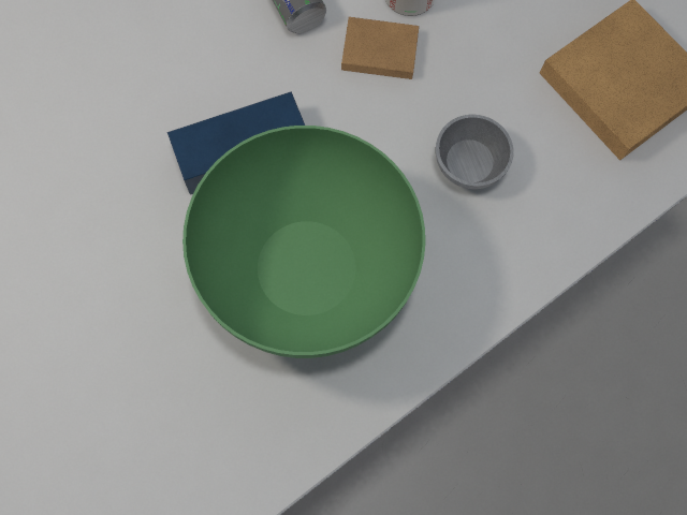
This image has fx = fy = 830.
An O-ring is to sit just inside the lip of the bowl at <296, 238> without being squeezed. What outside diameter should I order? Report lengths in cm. 23 cm
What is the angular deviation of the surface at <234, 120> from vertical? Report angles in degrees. 90°
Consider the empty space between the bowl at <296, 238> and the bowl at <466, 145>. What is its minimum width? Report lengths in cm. 8 cm
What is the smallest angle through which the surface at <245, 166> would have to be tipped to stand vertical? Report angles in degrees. 17°
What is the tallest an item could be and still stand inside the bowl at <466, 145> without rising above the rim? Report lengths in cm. 3 cm
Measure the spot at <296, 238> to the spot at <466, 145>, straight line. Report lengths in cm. 23 cm
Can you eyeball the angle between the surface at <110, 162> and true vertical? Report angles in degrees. 90°
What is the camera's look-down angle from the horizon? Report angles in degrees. 73°
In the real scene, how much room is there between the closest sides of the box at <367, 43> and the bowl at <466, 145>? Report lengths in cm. 8 cm
